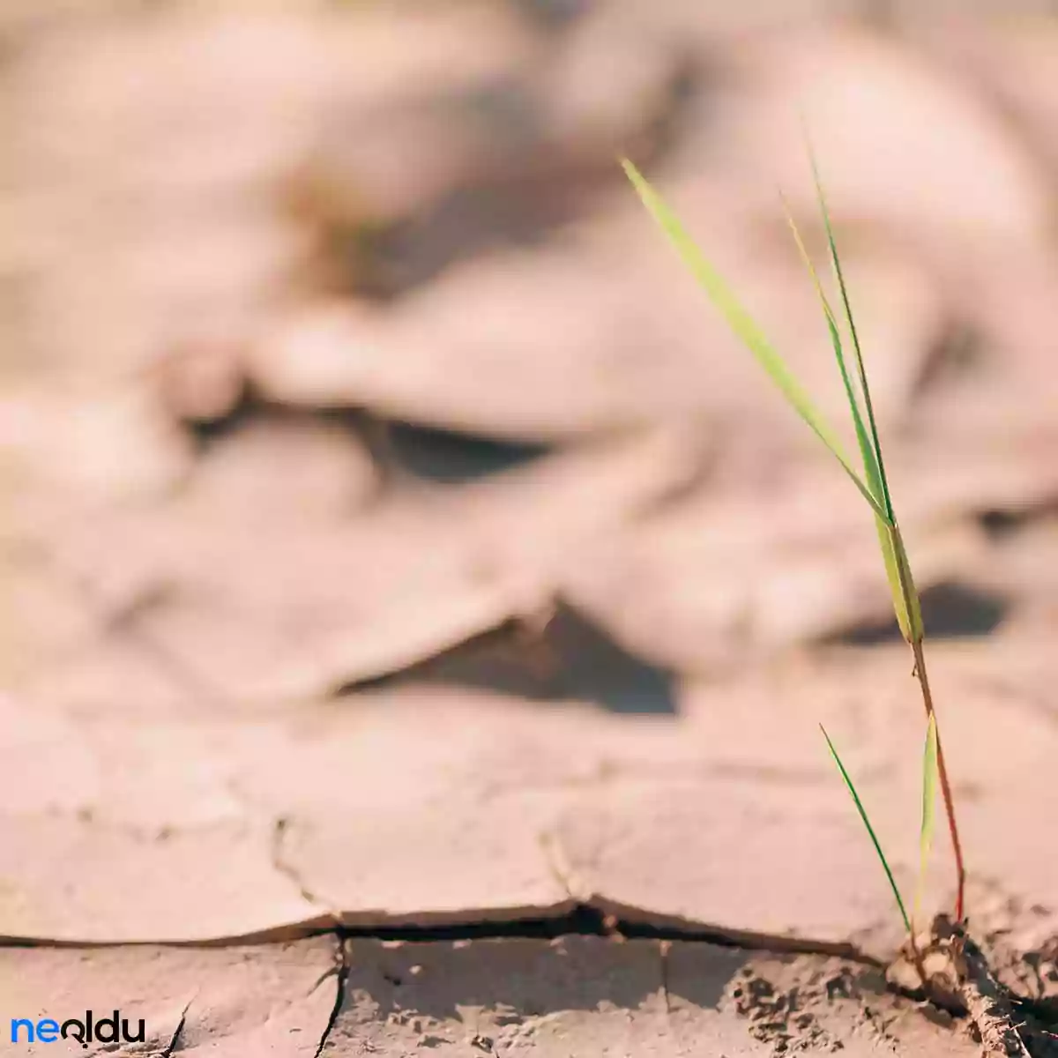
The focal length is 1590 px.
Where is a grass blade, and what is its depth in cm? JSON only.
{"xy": [868, 444], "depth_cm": 21.6}
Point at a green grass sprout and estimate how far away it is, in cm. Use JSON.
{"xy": [827, 435], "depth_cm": 21.6}
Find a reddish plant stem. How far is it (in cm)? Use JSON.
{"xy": [942, 778], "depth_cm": 23.4}
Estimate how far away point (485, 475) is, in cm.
34.8
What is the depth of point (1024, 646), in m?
0.306
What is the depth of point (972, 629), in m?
0.311
